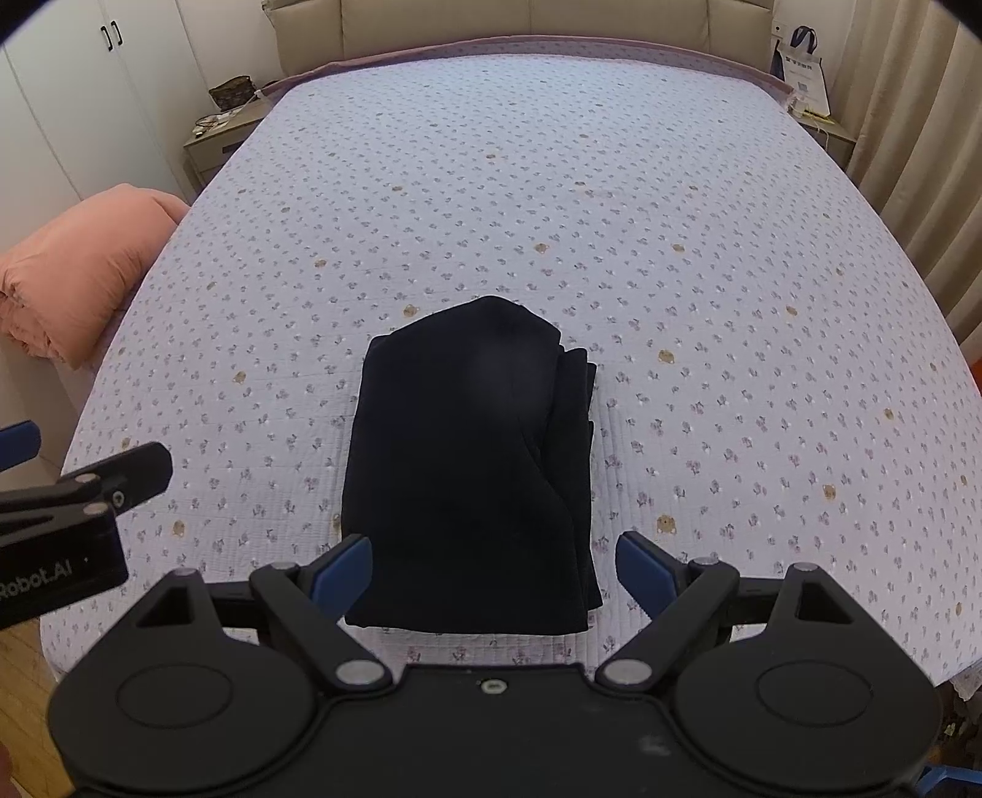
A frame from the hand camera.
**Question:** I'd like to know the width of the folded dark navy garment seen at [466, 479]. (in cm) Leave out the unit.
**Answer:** 22.2

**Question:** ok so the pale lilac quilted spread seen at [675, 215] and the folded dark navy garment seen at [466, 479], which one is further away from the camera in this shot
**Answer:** pale lilac quilted spread

